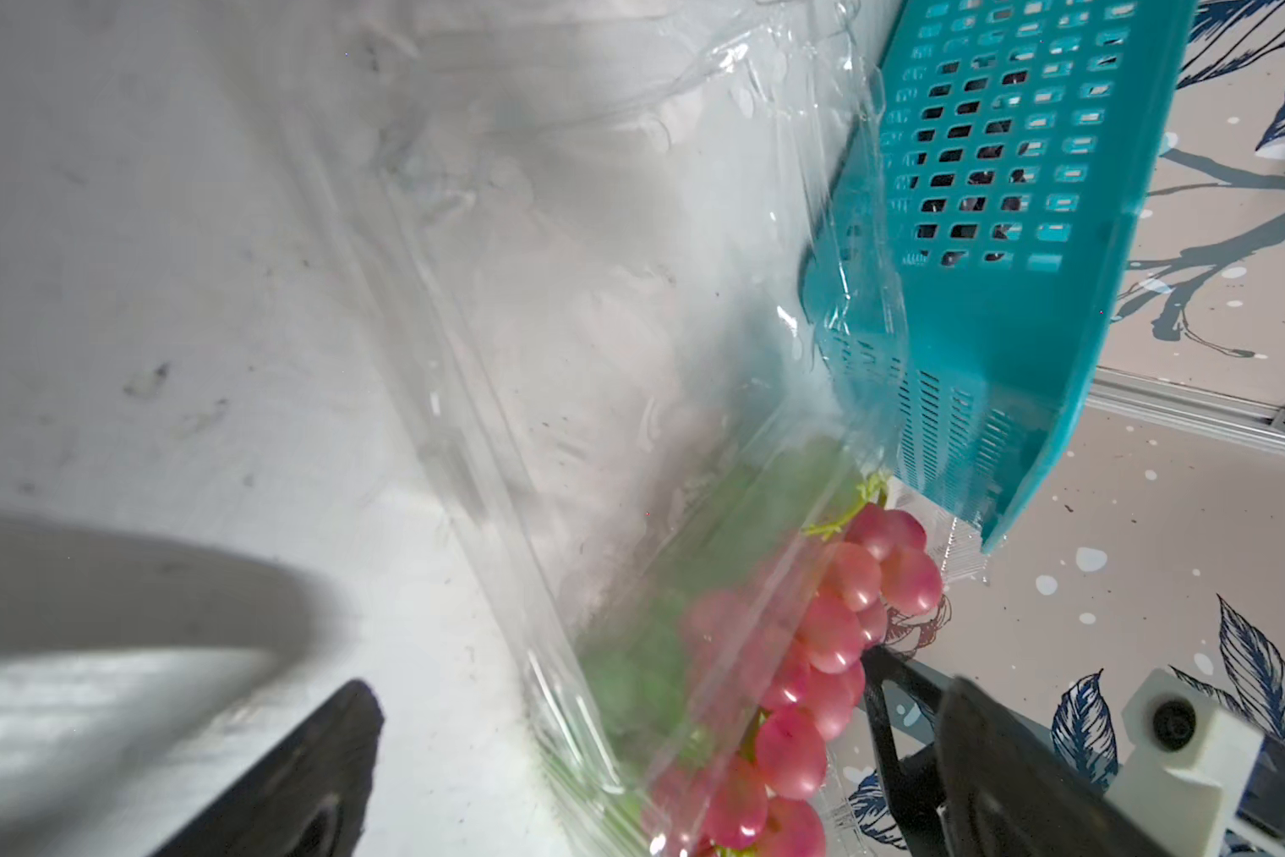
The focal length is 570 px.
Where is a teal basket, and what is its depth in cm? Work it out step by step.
Pixel: (1031, 62)
Edge pixels: (883, 160), (1134, 225)
Apparent size = √((1134 − 883)² + (225 − 160)²) = 259 px
True size ≈ 9.3 cm
Depth = focal length × true size ÷ apparent size = 570 × 9.3 ÷ 259 = 20.5 cm
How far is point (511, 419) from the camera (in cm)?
12.4
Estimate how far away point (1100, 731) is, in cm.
65.6
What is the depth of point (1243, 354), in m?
0.651
